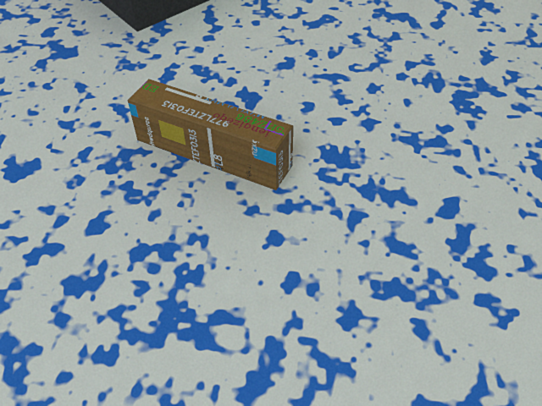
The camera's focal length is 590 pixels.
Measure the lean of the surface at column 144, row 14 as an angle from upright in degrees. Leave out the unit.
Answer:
0
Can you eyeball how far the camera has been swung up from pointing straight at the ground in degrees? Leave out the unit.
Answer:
41
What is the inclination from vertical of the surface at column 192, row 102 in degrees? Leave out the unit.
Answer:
90
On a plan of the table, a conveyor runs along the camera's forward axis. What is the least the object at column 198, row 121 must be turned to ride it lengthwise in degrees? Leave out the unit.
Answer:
63
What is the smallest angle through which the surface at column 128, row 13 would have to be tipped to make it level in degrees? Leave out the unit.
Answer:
90
